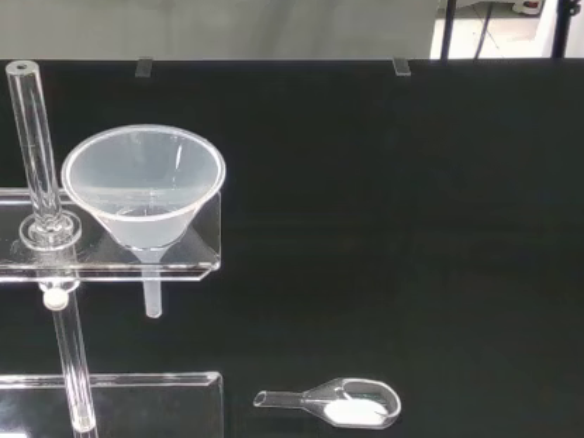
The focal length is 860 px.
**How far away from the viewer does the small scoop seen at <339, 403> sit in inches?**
24.6 inches

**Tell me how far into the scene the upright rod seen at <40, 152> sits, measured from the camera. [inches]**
18.0 inches

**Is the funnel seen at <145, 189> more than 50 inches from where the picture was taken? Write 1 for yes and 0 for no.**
0

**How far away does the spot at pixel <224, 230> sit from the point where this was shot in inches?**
31.2 inches

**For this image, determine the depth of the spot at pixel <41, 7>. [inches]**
56.0 inches

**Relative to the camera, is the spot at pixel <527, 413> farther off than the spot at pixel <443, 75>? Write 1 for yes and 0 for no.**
0

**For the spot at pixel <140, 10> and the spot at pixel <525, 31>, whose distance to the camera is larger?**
the spot at pixel <525, 31>

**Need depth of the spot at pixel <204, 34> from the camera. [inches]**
58.1 inches

